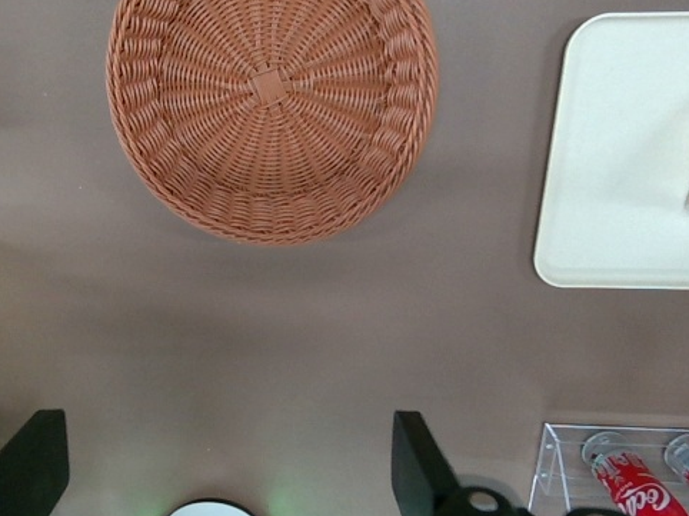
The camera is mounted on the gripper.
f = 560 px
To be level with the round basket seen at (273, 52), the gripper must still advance 39.1 cm.
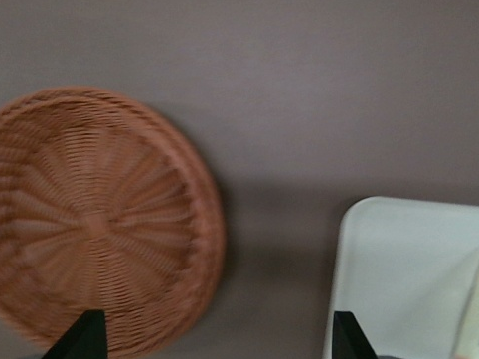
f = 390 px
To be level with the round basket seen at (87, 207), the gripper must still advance 27.6 cm.
